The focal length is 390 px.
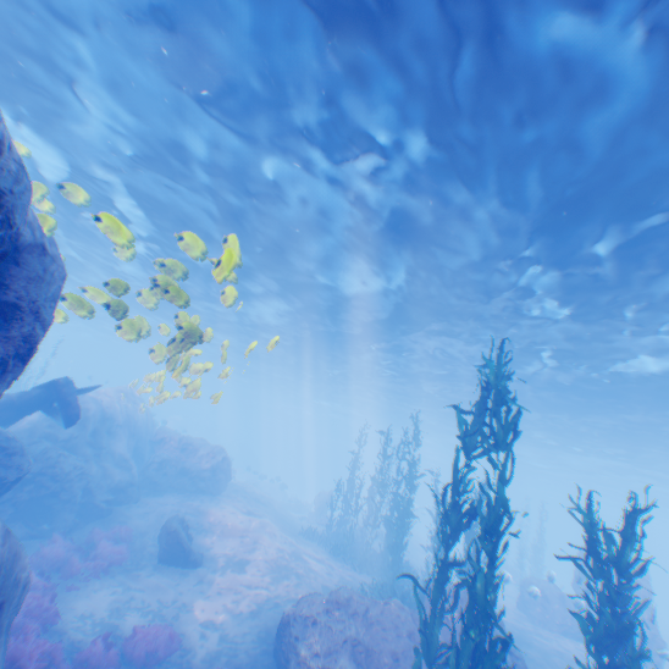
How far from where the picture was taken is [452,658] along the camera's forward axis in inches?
294

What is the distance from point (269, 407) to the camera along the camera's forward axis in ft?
245

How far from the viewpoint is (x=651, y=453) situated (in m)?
32.5

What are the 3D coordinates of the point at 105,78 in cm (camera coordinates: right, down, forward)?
(-707, -789, 1152)

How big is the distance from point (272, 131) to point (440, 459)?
72098mm

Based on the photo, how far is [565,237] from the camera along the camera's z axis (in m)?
12.8

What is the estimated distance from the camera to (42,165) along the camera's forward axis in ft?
55.8

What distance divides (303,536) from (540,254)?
19.5m

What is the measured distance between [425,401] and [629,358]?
19.5m

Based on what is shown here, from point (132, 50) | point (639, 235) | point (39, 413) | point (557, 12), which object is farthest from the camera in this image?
point (39, 413)

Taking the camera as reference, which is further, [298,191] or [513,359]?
[513,359]

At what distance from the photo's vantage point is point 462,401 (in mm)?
33677

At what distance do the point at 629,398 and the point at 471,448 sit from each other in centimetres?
1967

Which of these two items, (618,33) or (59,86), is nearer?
(618,33)

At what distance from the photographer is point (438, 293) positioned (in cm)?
1822

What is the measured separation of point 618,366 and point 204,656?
21336 millimetres

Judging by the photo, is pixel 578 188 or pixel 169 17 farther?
pixel 578 188

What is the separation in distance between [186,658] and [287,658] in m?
3.18

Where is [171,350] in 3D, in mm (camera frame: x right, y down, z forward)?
(-3910, 382, 9149)

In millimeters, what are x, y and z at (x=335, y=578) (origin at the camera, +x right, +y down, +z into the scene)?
(-26, 10212, 16683)

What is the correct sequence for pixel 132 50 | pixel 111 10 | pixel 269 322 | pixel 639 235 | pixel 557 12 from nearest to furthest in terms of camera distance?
pixel 557 12 < pixel 111 10 < pixel 132 50 < pixel 639 235 < pixel 269 322

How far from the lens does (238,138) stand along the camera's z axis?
1243cm

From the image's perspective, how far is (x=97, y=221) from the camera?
17.0ft
